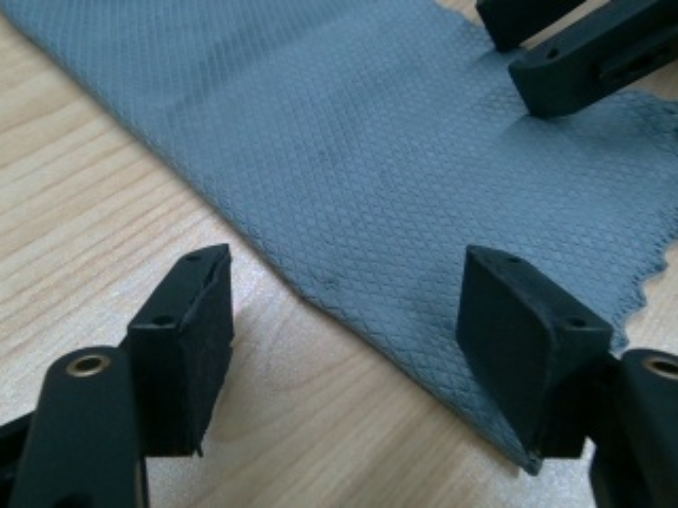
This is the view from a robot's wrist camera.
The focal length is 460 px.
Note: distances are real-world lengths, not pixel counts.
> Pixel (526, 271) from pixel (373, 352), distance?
~38 mm
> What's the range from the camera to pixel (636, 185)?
~123 mm
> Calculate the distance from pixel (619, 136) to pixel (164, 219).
~129 mm
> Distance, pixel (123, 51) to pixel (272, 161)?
~72 mm
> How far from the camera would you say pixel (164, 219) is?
~121 mm
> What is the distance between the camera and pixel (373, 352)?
~105 mm
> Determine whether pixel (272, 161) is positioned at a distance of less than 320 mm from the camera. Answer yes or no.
Yes
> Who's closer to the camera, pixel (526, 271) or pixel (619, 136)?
Pixel (526, 271)
